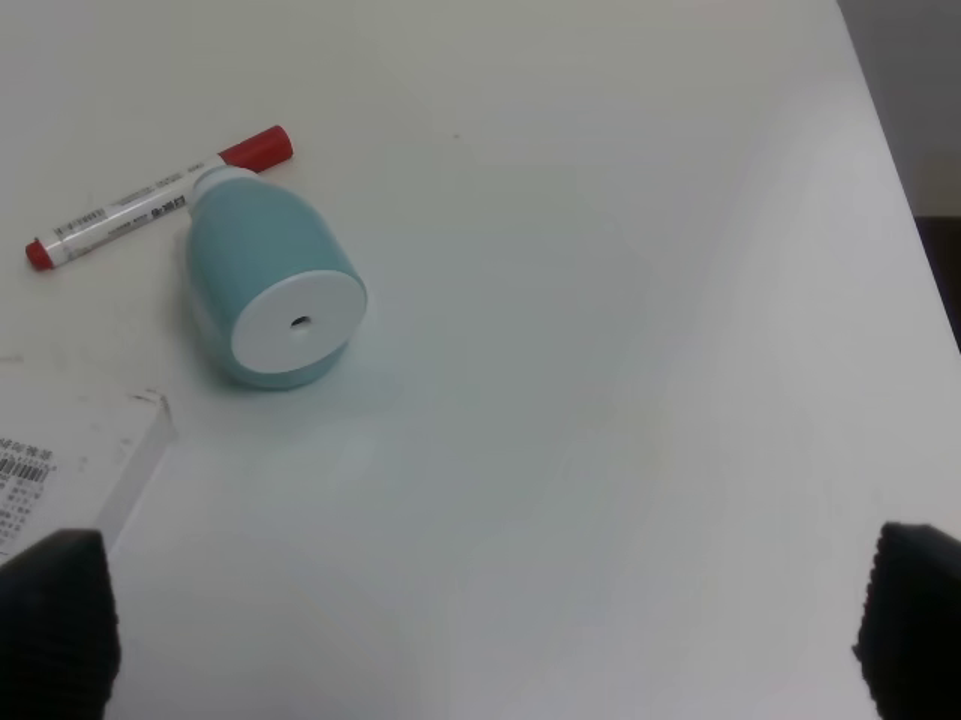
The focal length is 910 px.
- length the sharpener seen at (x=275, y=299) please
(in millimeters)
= 103
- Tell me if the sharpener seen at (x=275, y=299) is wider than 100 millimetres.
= No.
